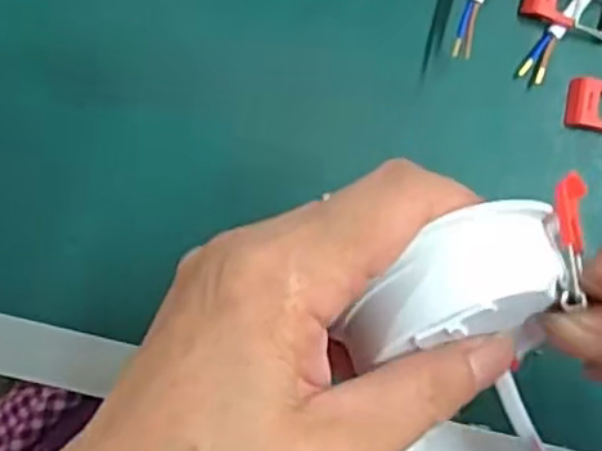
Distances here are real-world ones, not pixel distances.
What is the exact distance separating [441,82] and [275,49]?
0.062 meters

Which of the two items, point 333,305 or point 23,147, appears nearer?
point 333,305

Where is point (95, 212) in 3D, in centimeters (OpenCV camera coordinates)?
(-7.1, -0.4, 31.2)

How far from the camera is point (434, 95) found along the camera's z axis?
317mm

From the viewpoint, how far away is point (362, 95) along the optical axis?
31.9 cm

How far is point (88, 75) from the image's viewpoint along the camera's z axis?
0.315 metres

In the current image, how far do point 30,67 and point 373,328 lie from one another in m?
0.167

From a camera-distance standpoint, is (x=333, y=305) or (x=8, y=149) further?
(x=8, y=149)

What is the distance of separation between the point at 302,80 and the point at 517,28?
8.1 centimetres

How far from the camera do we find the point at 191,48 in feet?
1.044

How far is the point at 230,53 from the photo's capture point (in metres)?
0.319

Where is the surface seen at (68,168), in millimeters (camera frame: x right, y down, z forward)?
(-80, -19, 312)

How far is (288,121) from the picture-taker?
1.049 ft

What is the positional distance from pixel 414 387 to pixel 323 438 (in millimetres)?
28

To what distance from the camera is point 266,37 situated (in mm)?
320

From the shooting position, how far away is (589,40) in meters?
0.316

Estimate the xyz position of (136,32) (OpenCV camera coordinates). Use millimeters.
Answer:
(-57, -68, 317)

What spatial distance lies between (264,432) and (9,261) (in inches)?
5.89

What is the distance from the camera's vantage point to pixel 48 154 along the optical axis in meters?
0.311

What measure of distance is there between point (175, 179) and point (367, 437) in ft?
0.488

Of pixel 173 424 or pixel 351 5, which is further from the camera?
pixel 351 5
